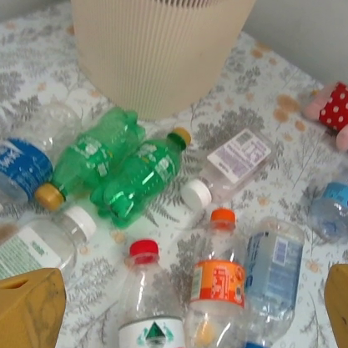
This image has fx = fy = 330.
**Question:** Gripper needs to face the ribbed beige bin at (158, 43). What's the shift across and up/down? Report lengths in millimeters. No need to be exact.
**Answer:** left: 41 millimetres, up: 30 millimetres

**Question:** Ignoring left-right and up-down, how far ahead of the fingers along the gripper's axis is the ribbed beige bin at (158, 43)? Report lengths in millimeters. No need to be exact.
**Answer:** 339 millimetres

